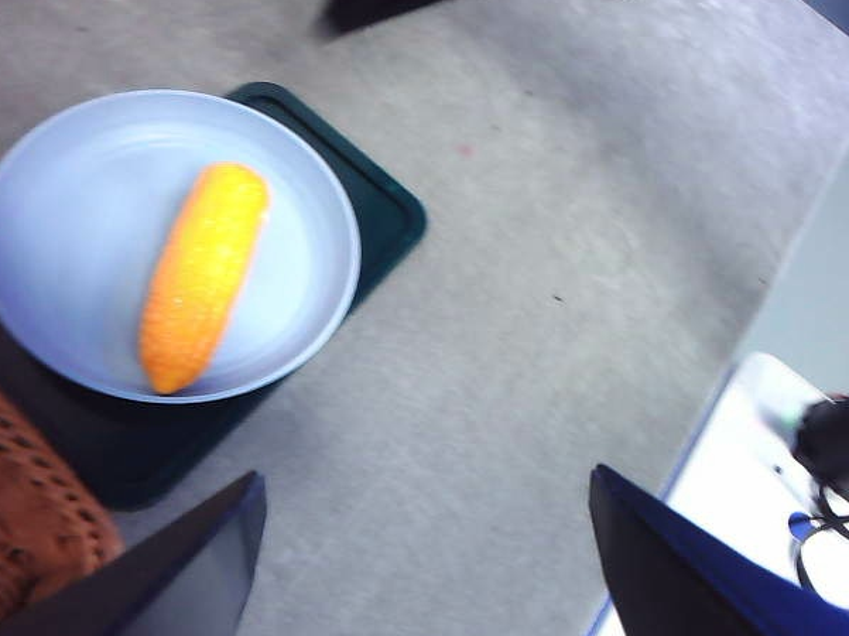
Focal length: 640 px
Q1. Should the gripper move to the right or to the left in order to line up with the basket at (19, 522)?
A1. left

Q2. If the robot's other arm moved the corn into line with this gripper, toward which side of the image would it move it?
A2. right

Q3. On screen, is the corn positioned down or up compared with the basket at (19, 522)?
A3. up

